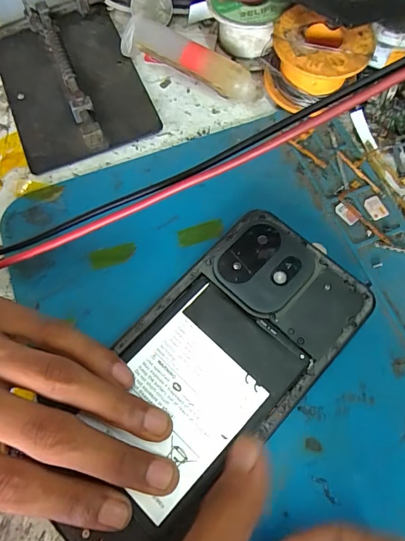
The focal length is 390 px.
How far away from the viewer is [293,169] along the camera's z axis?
213mm

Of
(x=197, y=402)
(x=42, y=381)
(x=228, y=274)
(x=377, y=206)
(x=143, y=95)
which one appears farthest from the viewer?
(x=143, y=95)

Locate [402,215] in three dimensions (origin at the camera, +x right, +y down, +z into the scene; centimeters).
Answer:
(10.4, -2.9, 20.5)

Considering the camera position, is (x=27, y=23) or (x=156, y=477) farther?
(x=27, y=23)

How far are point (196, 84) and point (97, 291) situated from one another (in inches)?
5.62

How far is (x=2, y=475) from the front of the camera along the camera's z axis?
129 mm

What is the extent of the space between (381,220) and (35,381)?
7.03 inches

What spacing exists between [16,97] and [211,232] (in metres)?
0.153

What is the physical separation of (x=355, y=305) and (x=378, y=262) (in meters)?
0.030

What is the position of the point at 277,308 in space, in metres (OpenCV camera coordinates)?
(0.034, 0.017, 0.177)

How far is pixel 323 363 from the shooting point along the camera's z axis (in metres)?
0.169

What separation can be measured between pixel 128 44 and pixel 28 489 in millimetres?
239

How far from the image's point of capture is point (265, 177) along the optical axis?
209 mm

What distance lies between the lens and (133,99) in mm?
233

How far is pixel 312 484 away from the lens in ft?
0.518

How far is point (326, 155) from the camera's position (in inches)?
8.52

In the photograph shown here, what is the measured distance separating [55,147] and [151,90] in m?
0.069

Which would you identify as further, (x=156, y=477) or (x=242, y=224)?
(x=242, y=224)

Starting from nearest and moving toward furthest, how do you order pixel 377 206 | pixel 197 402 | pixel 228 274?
1. pixel 197 402
2. pixel 228 274
3. pixel 377 206

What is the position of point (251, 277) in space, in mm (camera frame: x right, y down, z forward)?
(23, 3, 181)

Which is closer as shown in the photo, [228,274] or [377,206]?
[228,274]

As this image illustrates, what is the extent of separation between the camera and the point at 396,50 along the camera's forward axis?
0.221 meters

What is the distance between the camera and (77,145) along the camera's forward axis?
22.1 cm
